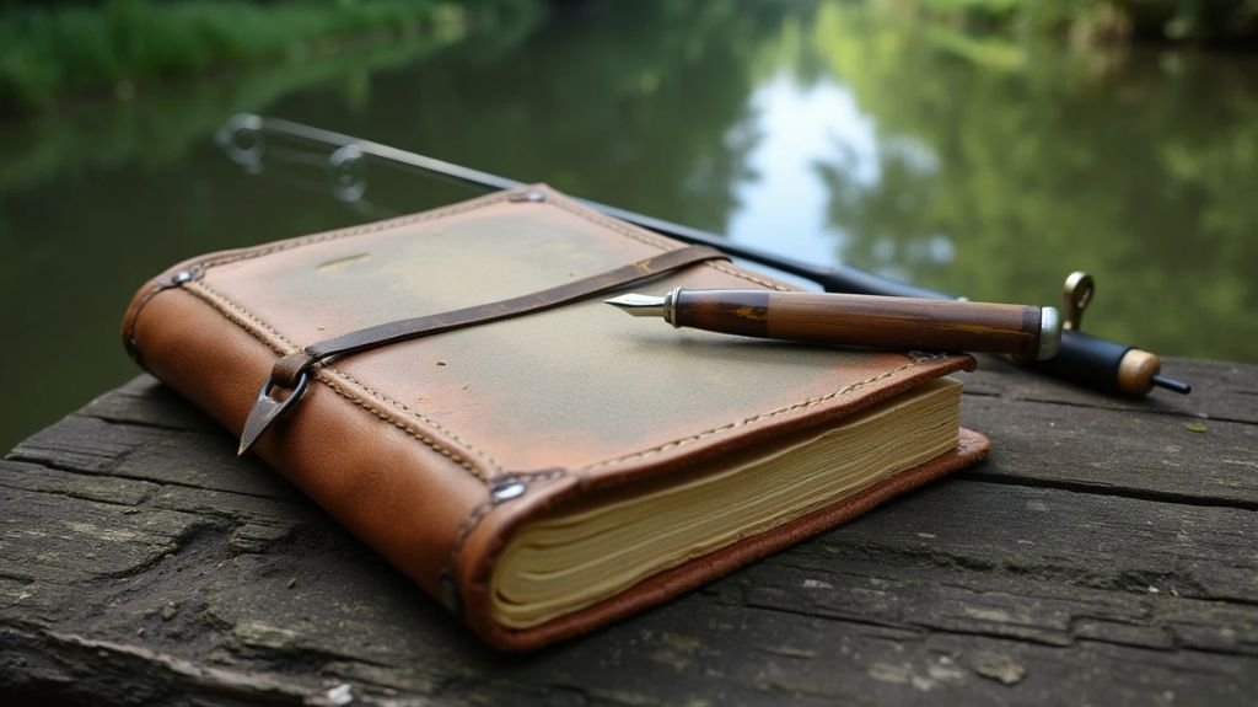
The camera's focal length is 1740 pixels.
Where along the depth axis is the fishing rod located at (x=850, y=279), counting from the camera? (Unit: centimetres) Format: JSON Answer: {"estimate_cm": 62}
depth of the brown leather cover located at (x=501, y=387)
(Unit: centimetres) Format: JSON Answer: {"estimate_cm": 47}
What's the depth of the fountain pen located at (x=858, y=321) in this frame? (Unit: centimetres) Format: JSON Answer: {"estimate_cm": 49}
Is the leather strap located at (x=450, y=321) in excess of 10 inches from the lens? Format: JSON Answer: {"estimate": true}
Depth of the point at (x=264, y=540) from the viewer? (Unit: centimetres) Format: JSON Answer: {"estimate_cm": 48}
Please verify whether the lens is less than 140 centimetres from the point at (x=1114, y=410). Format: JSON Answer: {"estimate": true}
